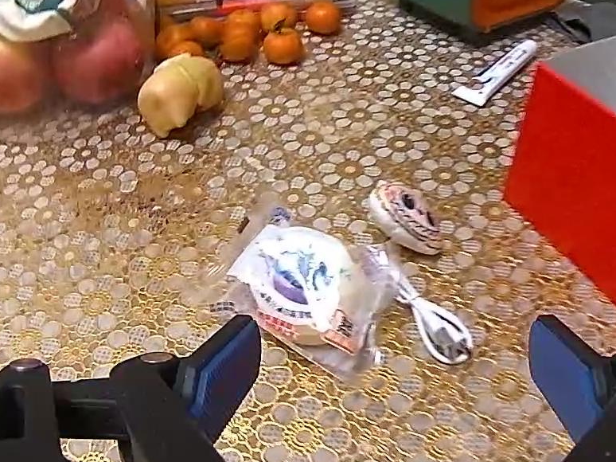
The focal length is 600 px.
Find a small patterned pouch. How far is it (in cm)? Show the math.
Position in the image: (407, 217)
Opposite edges: (376, 186), (439, 253)
Span in the image = √((439 - 376)² + (253 - 186)²) = 92 px
Actual span ≈ 5.6 cm
Distance = focal length · actual span / span in the image = 600 · 5.6 / 92 = 36.5 cm
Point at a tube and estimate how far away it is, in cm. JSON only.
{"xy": [498, 72], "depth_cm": 52.1}
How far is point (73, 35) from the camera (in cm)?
40.5
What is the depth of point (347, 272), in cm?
29.6
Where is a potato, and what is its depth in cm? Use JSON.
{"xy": [180, 92], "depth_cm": 40.9}
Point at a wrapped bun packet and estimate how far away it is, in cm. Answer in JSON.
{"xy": [307, 283], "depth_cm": 29.1}
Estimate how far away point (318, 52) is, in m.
0.541
